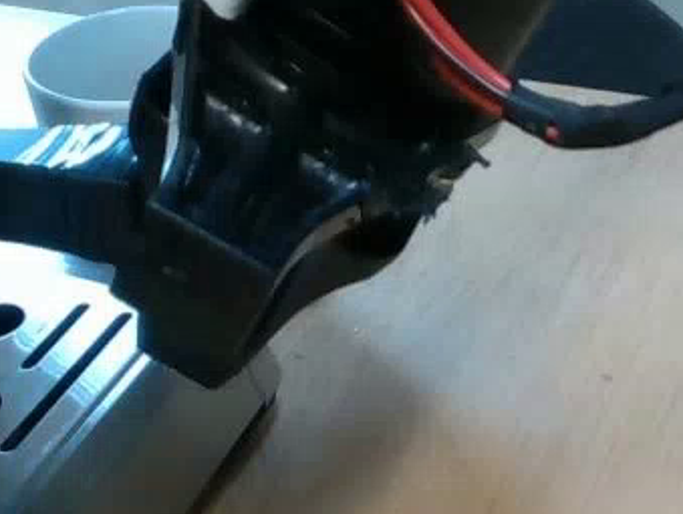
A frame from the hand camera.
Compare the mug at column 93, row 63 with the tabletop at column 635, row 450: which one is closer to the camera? The tabletop
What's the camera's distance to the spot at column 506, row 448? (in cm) 41.8 cm
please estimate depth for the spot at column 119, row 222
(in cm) 26.0 cm
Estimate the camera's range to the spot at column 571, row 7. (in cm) 109.1 cm
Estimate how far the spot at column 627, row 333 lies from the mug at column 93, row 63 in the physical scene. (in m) 0.236 m
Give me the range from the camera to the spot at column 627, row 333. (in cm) 46.3 cm
